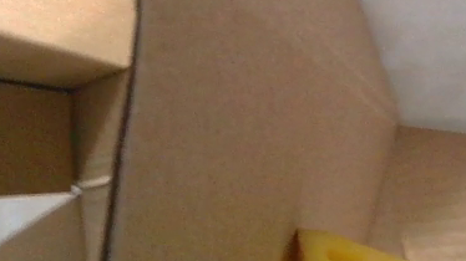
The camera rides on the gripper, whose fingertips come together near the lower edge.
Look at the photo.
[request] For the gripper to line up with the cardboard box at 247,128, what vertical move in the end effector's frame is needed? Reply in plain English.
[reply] Around 3.1cm up, I think.
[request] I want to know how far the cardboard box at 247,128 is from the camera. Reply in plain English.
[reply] Around 7.7cm.
